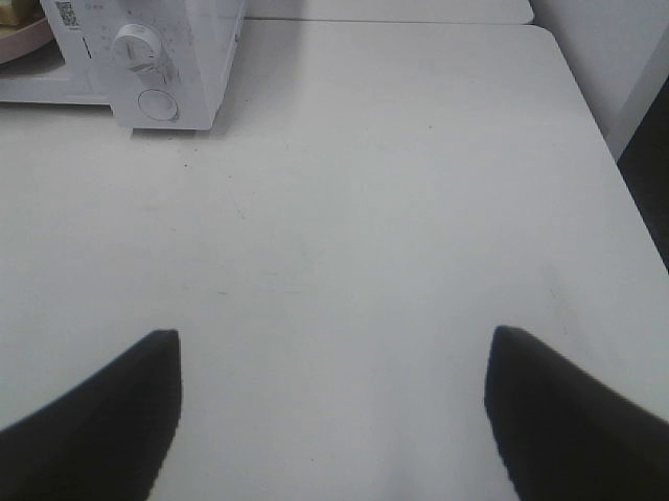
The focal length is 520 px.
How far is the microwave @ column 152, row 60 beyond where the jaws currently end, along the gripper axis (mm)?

367 mm or so.

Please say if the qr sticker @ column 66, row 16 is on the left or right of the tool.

Left, that's it.

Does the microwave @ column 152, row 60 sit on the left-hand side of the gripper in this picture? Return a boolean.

True

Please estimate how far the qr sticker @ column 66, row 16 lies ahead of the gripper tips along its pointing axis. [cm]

About 37.0 cm.

